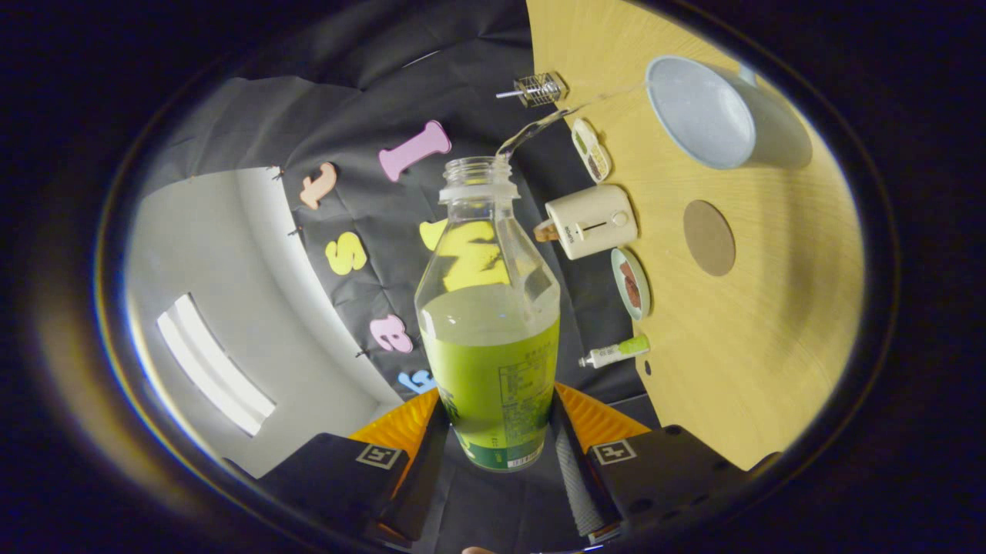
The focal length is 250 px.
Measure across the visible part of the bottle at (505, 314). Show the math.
Actual size ≈ 5.3 cm
Opposite edges: (417, 314), (559, 314)
Size in pixels = 559 - 417 = 142 px
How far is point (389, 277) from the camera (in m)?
0.925
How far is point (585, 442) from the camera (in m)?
0.069
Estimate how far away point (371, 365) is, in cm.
117.3
